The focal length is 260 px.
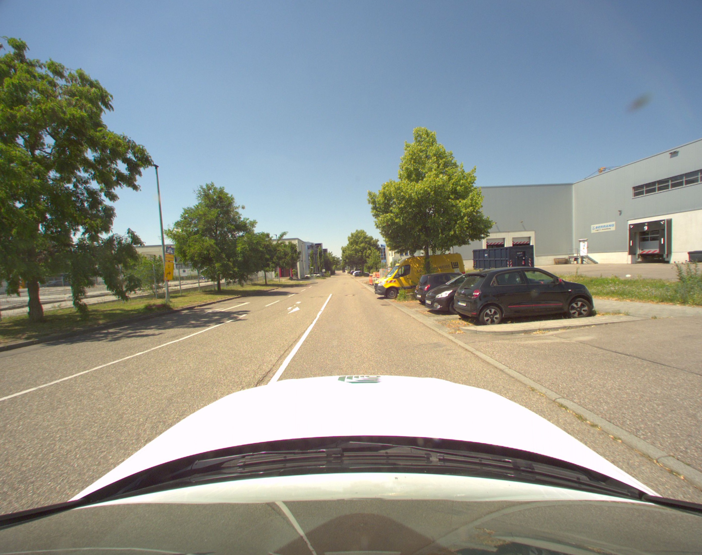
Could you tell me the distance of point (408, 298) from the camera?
14804 millimetres

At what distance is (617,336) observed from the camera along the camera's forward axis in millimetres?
5126

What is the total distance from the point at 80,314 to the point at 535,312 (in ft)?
58.4

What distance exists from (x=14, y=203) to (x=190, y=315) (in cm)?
669

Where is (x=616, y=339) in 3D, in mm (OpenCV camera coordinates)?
(4978, 1195, 5017)

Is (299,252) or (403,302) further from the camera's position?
(299,252)

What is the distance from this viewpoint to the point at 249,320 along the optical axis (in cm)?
1049

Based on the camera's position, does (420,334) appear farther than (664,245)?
No

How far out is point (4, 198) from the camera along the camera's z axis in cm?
681

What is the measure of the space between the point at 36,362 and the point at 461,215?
14649 mm

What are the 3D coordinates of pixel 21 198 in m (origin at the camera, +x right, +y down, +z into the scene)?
(-8.81, -2.00, 6.92)

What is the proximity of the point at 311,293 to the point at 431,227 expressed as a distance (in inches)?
548

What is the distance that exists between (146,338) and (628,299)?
1537 centimetres

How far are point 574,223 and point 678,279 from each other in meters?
36.0

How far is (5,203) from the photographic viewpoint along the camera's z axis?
6.90 meters

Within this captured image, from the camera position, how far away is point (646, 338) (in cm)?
490

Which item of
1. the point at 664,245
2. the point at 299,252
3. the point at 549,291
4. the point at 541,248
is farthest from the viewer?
the point at 299,252

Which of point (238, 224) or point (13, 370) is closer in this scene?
point (13, 370)

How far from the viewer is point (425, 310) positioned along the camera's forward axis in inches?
429

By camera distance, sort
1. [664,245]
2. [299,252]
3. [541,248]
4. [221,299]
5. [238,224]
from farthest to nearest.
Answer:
1. [299,252]
2. [541,248]
3. [664,245]
4. [238,224]
5. [221,299]

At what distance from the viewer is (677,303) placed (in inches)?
297

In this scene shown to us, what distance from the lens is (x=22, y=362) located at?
19.0 feet

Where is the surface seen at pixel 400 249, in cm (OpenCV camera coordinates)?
(261, -155, 1551)
